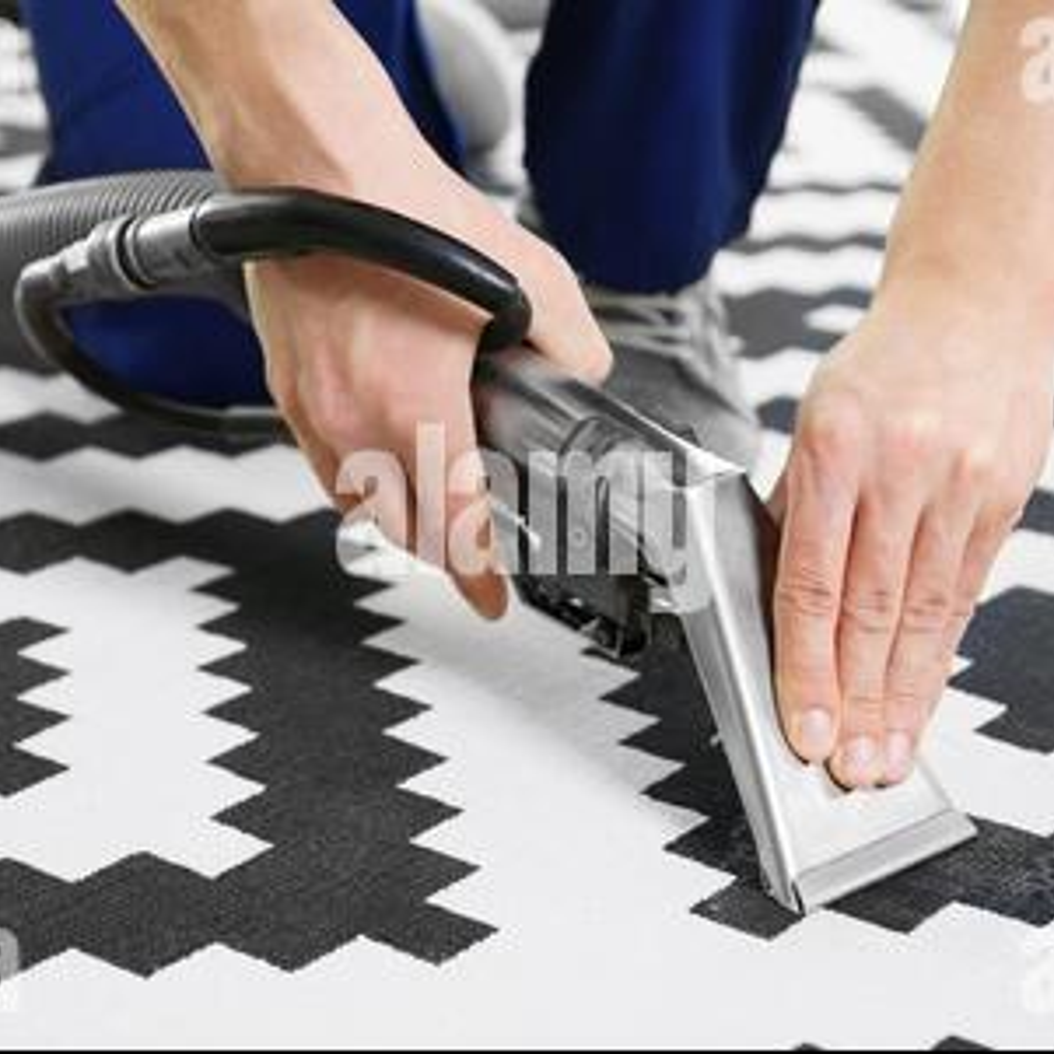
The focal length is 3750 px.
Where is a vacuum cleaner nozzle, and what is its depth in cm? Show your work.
Position in the image: (709, 611)
Endpoints: (512, 351), (884, 877)
Size in the image = √((884 − 512)² + (877 − 351)²) = 644 px
Actual size ≈ 22.0 cm
Distance from the camera = focal length × actual size ÷ size in the image = 3750 × 22.0 ÷ 644 = 128.1 cm
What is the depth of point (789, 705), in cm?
126.9
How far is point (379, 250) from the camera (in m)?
1.280
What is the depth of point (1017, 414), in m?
1.263
